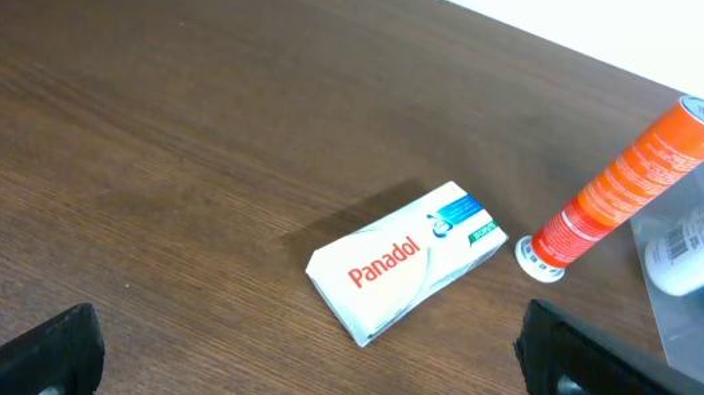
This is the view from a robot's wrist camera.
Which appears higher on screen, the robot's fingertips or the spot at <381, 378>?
The robot's fingertips
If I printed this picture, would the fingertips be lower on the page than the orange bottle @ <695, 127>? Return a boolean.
True
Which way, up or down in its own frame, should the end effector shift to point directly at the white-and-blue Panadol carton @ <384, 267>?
Down
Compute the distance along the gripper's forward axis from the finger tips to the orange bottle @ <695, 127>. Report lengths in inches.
4.6in
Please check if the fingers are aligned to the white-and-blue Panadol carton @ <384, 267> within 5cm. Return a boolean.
False
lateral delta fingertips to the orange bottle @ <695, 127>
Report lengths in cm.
Right by 17.5cm
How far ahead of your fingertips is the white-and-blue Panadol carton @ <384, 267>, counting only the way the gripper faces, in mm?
115mm
